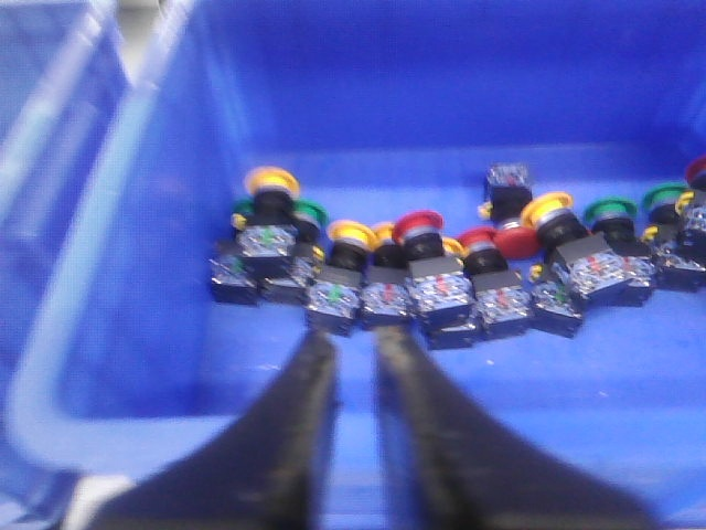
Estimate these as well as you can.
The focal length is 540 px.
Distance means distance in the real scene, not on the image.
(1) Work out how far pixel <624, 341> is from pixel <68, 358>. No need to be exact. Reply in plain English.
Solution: Measured in 3D, the distance from pixel <624, 341> to pixel <68, 358> is 13 inches.
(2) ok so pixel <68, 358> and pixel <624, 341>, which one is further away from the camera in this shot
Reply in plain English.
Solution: For pixel <68, 358> versus pixel <624, 341>, the deeper object is pixel <624, 341>.
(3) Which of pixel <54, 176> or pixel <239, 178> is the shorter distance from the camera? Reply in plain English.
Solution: Between pixel <54, 176> and pixel <239, 178>, the one closer to the camera is pixel <54, 176>.
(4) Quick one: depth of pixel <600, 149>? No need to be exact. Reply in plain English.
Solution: In camera coordinates, pixel <600, 149> has a depth of 19 inches.
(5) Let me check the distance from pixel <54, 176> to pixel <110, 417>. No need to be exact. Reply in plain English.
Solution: Between pixel <54, 176> and pixel <110, 417>, the distance is 5 inches.
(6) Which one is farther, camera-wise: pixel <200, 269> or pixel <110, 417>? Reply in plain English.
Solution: Comparing how far pixel <200, 269> and pixel <110, 417> are from the camera, the farther is pixel <200, 269>.
